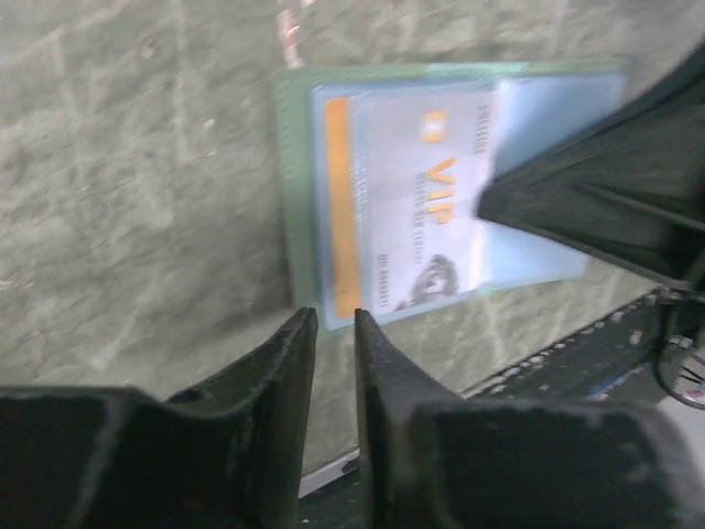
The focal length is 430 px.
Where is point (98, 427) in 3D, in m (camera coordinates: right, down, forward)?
(-0.019, 0.012, 0.031)

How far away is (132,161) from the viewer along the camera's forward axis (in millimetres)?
130

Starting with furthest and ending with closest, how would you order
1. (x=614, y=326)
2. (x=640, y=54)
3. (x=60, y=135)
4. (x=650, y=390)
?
1. (x=650, y=390)
2. (x=614, y=326)
3. (x=640, y=54)
4. (x=60, y=135)

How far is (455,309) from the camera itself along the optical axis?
0.22 metres

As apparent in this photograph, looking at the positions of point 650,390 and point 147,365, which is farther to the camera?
point 650,390

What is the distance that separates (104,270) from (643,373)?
385 millimetres

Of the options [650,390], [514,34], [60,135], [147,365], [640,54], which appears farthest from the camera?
[650,390]

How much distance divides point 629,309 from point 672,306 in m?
0.05

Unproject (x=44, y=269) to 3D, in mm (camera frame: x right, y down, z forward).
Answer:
(-92, 1, 128)

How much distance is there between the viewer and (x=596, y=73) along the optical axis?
215mm

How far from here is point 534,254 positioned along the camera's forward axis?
232 millimetres

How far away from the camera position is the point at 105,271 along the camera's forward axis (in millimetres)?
136

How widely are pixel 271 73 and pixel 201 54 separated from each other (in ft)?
0.07

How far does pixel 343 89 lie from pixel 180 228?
75 mm

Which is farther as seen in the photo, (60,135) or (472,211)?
(472,211)

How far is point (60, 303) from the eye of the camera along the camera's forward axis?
0.13 meters

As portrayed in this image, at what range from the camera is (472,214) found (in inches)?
7.46

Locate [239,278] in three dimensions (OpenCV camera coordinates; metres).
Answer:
(-0.041, 0.004, 0.158)

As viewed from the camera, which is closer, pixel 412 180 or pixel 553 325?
pixel 412 180

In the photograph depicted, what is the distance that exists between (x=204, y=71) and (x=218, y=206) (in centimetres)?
4.2

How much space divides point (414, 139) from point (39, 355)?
14.5 cm

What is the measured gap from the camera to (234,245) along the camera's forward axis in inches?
6.04

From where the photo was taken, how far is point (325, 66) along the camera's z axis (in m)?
0.15
